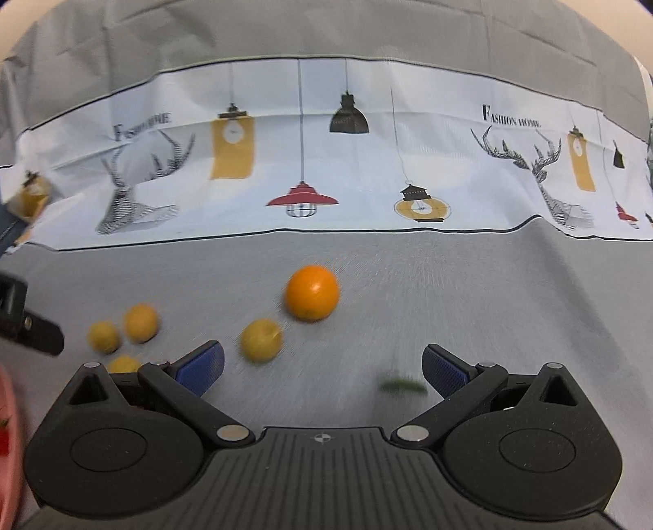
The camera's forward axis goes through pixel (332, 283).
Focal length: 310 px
I need the 3D location of the small green leaf in the camera's coordinate frame (x right, y forward, z up). What is it in inches?
Answer: (1.9, 6.9, -2.8)
